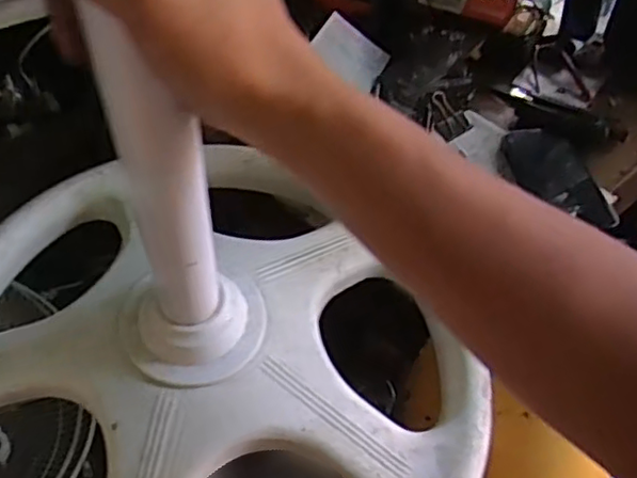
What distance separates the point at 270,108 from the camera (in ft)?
0.797

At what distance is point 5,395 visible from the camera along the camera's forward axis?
1.462 feet

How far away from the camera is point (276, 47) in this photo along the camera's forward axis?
0.236 m

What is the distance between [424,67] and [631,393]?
70.1 cm

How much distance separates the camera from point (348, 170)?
0.839 ft

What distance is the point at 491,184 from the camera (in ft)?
0.873

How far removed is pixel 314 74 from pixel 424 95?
2.126 ft

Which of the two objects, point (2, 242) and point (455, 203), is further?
point (2, 242)

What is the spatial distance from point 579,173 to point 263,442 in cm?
54.3

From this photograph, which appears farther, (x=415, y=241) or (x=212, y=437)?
(x=212, y=437)

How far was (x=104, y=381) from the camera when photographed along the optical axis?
1.384 feet

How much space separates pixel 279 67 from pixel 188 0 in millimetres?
41

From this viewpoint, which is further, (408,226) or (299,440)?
(299,440)

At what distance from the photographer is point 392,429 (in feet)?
1.473

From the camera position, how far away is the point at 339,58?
0.900 metres

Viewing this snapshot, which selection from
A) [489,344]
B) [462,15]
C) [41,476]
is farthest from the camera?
[462,15]

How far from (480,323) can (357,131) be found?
9.8 centimetres

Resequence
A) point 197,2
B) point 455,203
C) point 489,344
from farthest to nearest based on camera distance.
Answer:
point 489,344 > point 455,203 > point 197,2

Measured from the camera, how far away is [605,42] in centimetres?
95.8

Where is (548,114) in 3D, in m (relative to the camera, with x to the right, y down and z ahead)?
(0.278, -0.150, 0.843)

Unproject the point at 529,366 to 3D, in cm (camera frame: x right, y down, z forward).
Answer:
(8.9, 5.4, 28.9)

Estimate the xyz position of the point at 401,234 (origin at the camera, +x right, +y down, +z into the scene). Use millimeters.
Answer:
(32, -2, 266)

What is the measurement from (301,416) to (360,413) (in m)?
0.042
